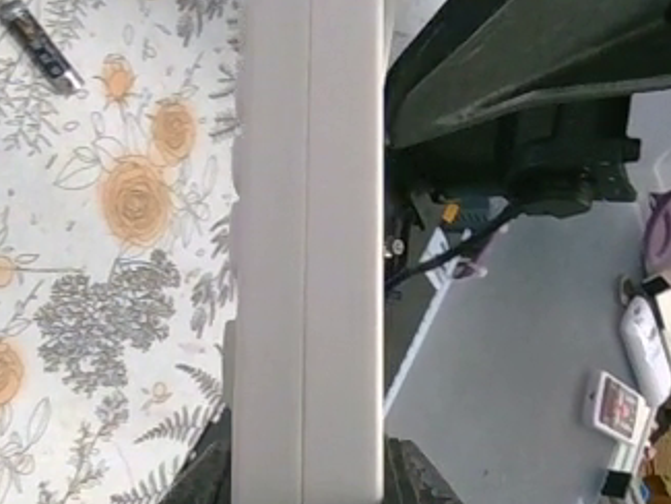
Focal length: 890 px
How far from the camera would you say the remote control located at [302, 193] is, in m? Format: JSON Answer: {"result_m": 0.119}
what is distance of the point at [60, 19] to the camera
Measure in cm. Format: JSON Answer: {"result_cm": 38.6}
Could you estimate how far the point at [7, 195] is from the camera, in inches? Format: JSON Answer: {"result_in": 14.4}
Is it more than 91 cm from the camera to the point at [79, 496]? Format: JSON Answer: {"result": false}
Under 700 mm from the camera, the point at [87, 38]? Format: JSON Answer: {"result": true}
